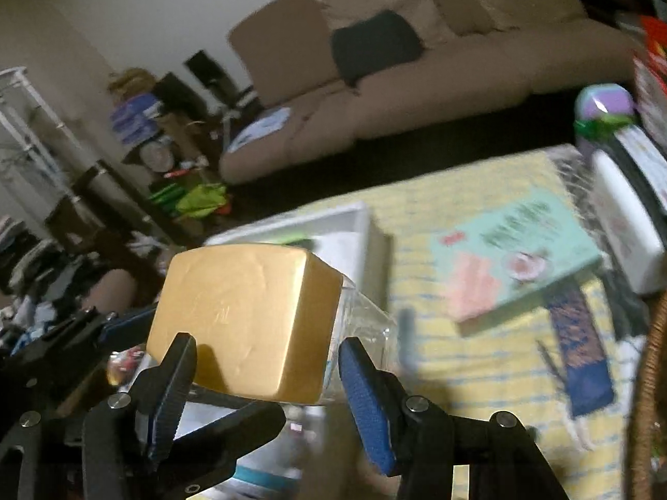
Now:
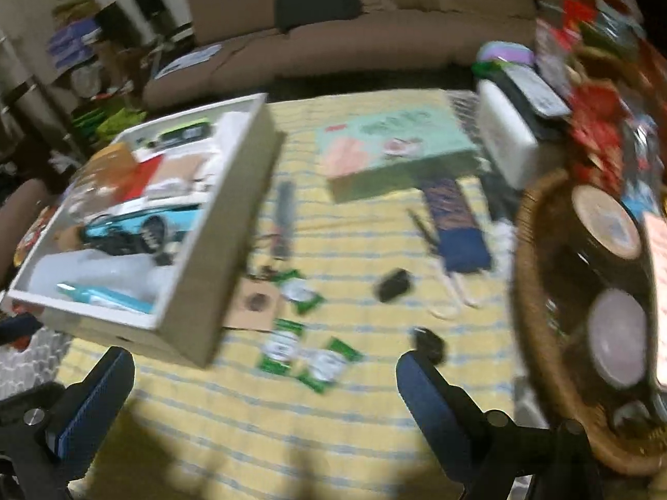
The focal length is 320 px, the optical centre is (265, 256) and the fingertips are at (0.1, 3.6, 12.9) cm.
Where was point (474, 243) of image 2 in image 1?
[600, 379]
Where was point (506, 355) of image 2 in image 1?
[610, 496]
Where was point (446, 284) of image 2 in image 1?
[570, 428]
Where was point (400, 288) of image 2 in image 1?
[528, 437]
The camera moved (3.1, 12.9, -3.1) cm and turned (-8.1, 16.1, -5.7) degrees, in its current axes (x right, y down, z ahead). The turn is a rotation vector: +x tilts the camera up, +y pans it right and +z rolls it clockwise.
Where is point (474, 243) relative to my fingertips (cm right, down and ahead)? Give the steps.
In image 1: (600, 379)
Lens distortion: too large to triangulate
Estimated depth ≈ 27.8 cm
Right of the camera ≈ 21.6 cm
Down from the camera ≈ -1.4 cm
From the fingertips = (right, down, depth) - fingertips = (21.6, -1.4, 27.8) - (0.1, 3.6, 12.9) = (21.5, -5.0, 14.9) cm
If I closed now, would that point be between the fingertips? no
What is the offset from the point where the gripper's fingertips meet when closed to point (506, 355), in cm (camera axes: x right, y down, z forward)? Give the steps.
In image 1: (610, 496)
Lens distortion: too large to triangulate
Estimated depth ≈ 21.3 cm
Right of the camera ≈ 21.4 cm
Down from the camera ≈ 8.8 cm
From the fingertips = (right, down, depth) - fingertips = (21.4, 8.8, 21.3) - (0.1, 3.6, 12.9) = (21.3, 5.2, 8.4) cm
If I closed now, would that point be between the fingertips? no
